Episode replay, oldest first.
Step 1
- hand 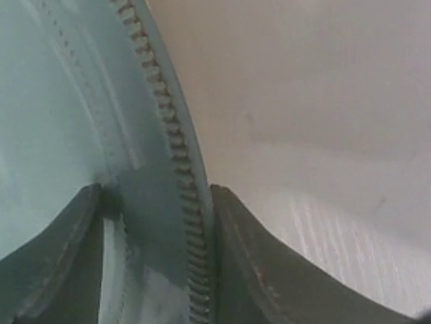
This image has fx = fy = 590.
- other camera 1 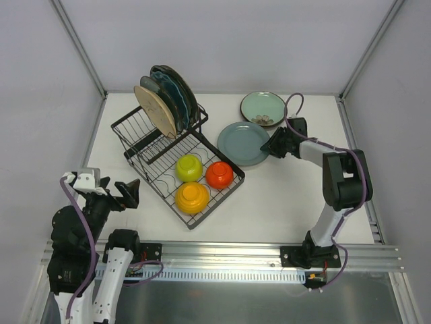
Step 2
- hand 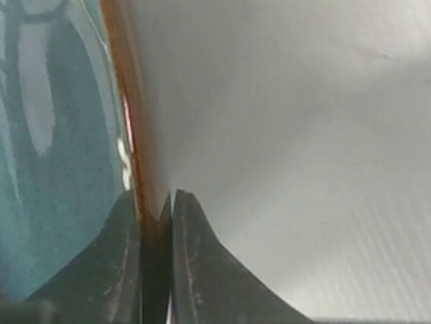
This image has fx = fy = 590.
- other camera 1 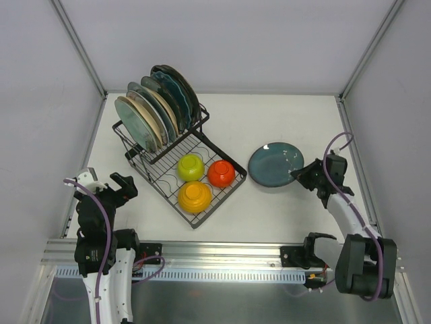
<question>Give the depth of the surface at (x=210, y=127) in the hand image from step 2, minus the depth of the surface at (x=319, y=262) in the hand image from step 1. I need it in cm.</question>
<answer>4.9</answer>
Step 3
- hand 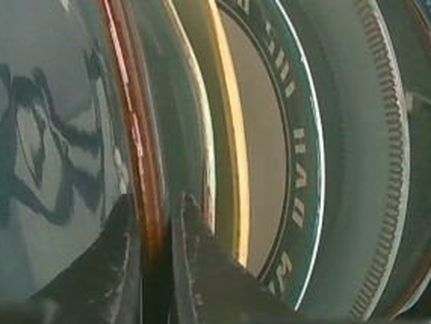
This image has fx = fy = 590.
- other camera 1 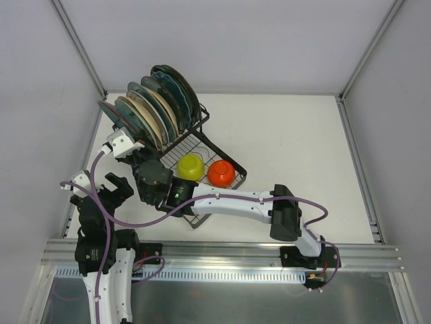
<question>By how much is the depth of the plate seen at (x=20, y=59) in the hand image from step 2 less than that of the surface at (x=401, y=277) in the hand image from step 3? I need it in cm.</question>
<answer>3.7</answer>
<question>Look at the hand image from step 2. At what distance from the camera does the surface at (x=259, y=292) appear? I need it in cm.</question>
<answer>8.7</answer>
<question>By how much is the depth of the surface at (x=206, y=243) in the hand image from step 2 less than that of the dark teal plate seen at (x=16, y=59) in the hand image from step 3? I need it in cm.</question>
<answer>9.5</answer>
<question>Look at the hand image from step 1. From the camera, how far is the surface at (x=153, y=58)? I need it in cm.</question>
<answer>11.8</answer>
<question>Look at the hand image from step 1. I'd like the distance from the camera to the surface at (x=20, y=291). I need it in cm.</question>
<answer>8.4</answer>
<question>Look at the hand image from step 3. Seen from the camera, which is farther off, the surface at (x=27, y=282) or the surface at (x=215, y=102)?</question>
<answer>surface at (x=27, y=282)</answer>
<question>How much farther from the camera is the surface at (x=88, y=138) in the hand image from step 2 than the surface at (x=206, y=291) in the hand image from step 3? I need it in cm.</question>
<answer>10.5</answer>
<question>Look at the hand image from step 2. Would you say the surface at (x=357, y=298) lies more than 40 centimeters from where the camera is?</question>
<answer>No.</answer>
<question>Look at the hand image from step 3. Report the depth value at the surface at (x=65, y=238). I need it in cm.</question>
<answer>20.3</answer>
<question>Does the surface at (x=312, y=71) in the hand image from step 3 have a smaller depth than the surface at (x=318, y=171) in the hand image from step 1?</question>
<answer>No.</answer>
